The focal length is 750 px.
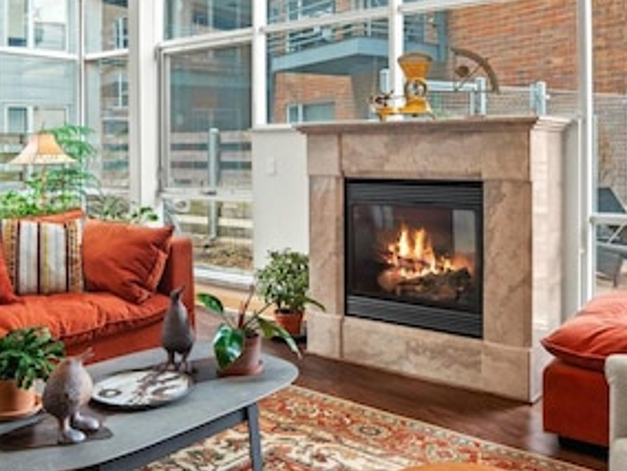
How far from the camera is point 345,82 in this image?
504 cm

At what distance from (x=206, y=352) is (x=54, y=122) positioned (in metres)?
4.42

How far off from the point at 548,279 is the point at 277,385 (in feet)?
6.02

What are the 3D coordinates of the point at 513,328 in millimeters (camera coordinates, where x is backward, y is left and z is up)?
(-3755, -960, -436)

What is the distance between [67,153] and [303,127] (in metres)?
2.38

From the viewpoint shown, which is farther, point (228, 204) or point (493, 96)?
point (228, 204)

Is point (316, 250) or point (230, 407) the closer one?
point (230, 407)

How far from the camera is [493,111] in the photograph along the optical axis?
14.2 ft

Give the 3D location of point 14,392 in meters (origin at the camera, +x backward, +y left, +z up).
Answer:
(-2.26, 0.90, -0.46)

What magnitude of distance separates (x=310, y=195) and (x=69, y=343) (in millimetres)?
1720

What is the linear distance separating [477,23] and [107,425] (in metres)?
3.26

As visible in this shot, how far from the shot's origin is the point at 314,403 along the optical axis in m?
3.60

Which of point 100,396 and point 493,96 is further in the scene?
point 493,96

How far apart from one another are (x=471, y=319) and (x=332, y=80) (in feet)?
6.58

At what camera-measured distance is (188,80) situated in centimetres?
602

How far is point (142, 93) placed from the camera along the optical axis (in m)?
6.04

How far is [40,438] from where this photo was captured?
214 cm

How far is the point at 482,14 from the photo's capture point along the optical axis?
4409 millimetres

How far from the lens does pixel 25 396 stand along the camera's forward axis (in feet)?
7.49

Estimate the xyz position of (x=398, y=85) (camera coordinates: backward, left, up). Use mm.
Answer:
(-4702, -534, 956)

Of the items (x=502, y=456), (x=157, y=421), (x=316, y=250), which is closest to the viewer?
(x=157, y=421)

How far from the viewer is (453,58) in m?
4.53

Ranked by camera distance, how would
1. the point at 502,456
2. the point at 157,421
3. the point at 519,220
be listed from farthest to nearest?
1. the point at 519,220
2. the point at 502,456
3. the point at 157,421
